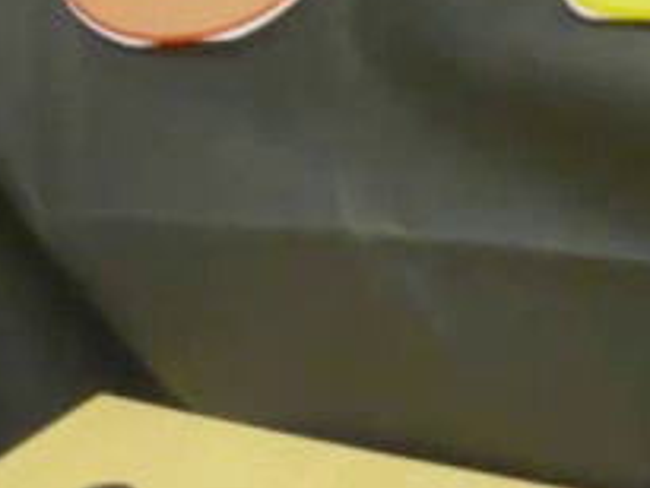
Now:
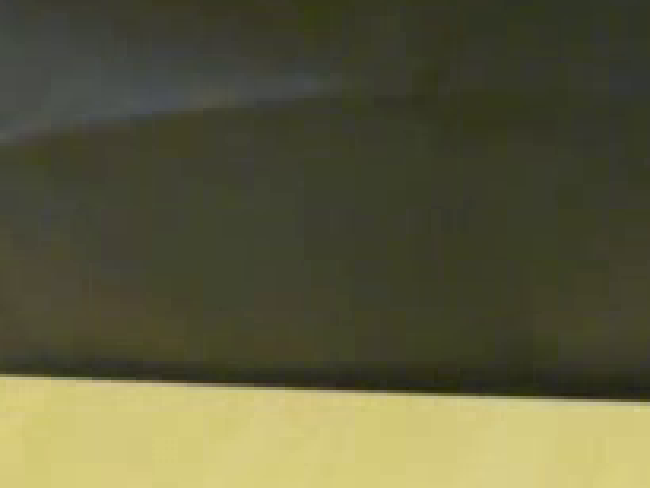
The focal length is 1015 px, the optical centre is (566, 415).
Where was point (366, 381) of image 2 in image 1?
out of view
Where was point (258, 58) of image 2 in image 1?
out of view
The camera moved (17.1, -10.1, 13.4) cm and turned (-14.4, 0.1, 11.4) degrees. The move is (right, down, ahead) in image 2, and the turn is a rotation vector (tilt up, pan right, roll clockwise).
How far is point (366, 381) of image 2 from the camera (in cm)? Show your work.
Match in image 1: out of view, so can't triangulate
Estimated depth ≈ 56.6 cm
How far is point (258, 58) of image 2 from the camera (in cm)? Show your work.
Match in image 1: out of view, so can't triangulate
Estimated depth ≈ 42.3 cm
